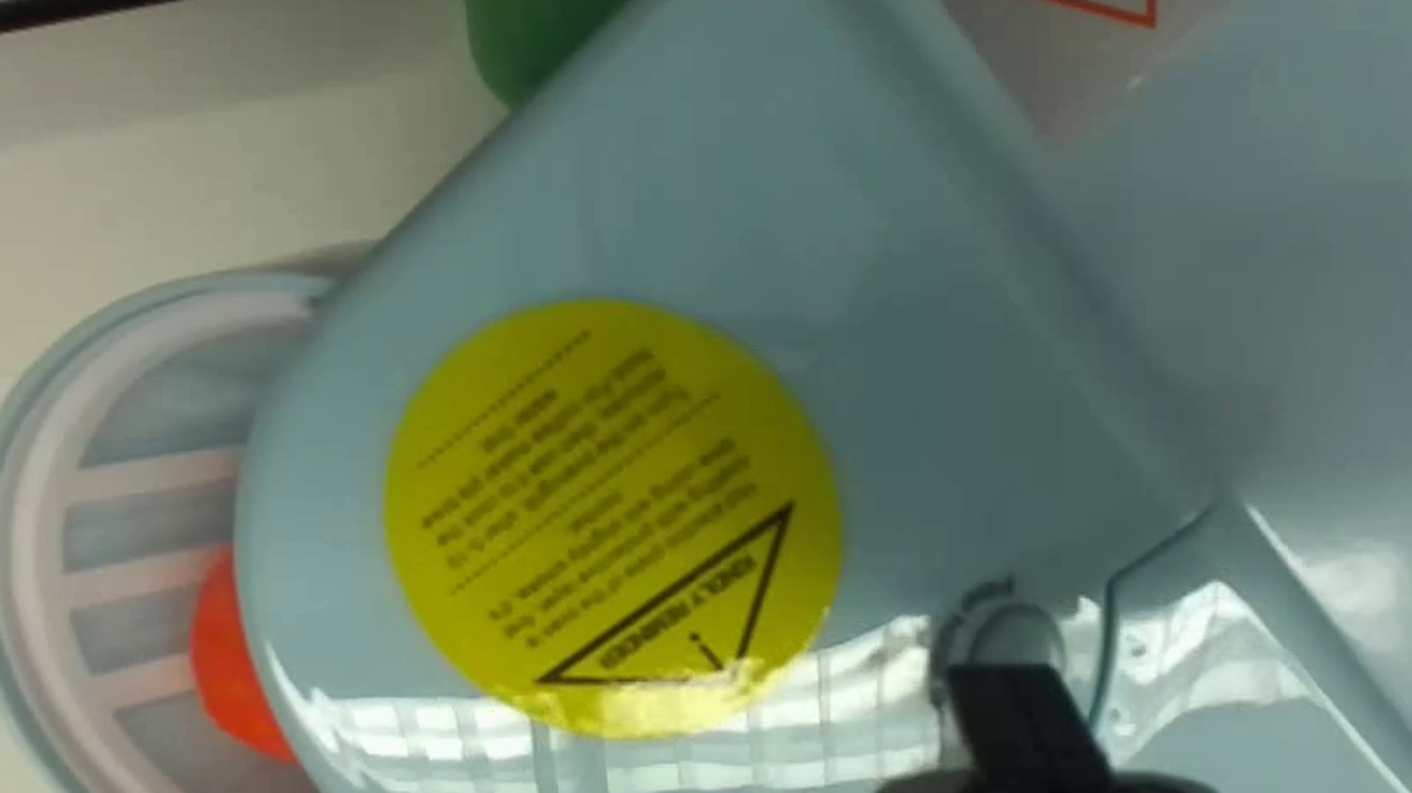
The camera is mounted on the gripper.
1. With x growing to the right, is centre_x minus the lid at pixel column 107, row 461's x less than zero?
no
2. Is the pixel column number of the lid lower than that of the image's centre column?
yes
